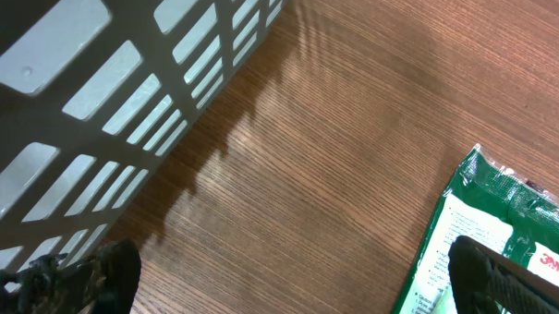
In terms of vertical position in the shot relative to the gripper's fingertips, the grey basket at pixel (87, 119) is further up.
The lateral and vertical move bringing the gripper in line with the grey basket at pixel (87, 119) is 2 inches to the left and 2 inches up.
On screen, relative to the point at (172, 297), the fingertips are higher.
